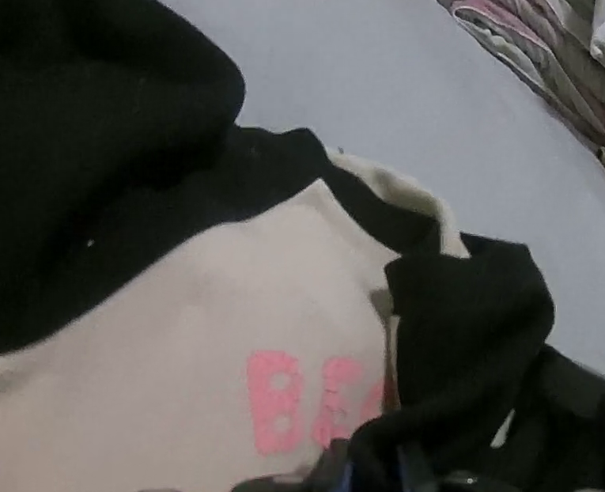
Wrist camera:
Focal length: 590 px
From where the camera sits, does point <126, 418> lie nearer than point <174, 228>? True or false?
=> True
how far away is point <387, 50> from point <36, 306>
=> ~421 millimeters
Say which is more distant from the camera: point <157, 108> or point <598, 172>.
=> Point <598, 172>
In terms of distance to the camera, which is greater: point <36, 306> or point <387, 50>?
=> Point <387, 50>
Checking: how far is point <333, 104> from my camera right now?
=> ~338 millimeters
